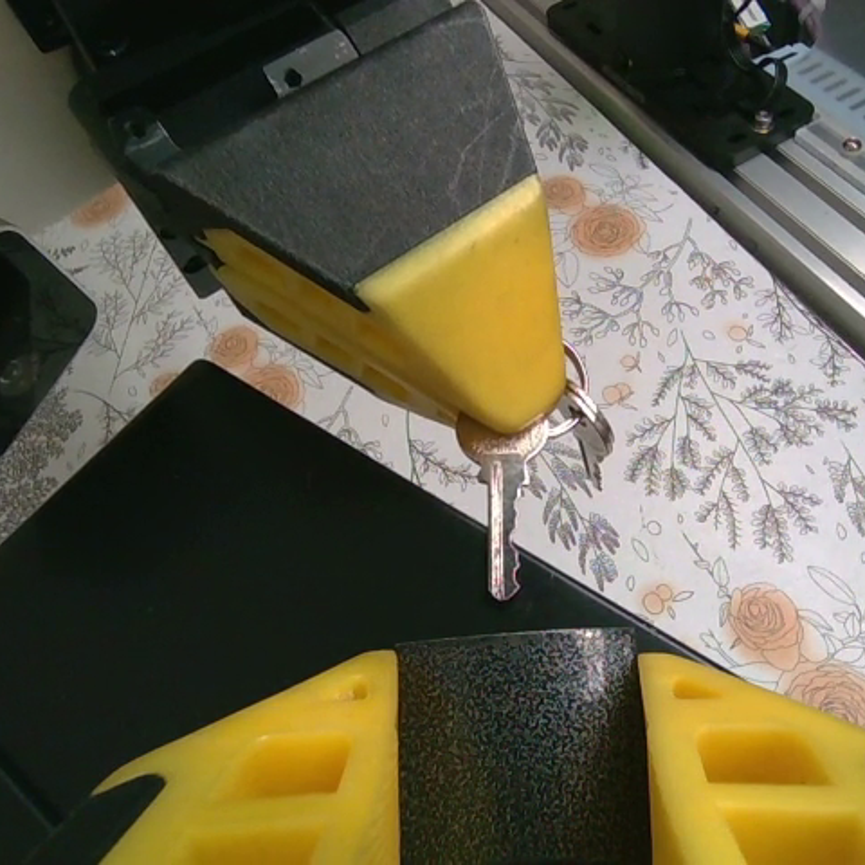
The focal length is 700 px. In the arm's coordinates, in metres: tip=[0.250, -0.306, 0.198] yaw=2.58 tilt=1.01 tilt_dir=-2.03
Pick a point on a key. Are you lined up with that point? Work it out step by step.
Key: pixel (503, 532)
Where the gripper would land if lowered straight down: (522, 690)
Gap right in the image ≈ -0.002 m
Gap up in the image ≈ 0.021 m
Image right, in the arm's axes = (cos(yaw), sin(yaw)) = (cos(2.58), sin(2.58)) = (-0.846, 0.533)
Image up, in the arm's axes = (-sin(yaw), cos(yaw)) = (-0.533, -0.846)
Move = gap right × image right + gap up × image up = -0.002 × (-0.846, 0.533) + 0.021 × (-0.533, -0.846) = (-0.010, -0.019) m
New position = tip + move = (0.250, -0.306) + (-0.010, -0.019) = (0.240, -0.325) m
Length of the move = √((-0.010)² + (-0.019)²) = 0.021 m
Lined up (within 0.02 m)? 0.021 ≥ 0.02, so no
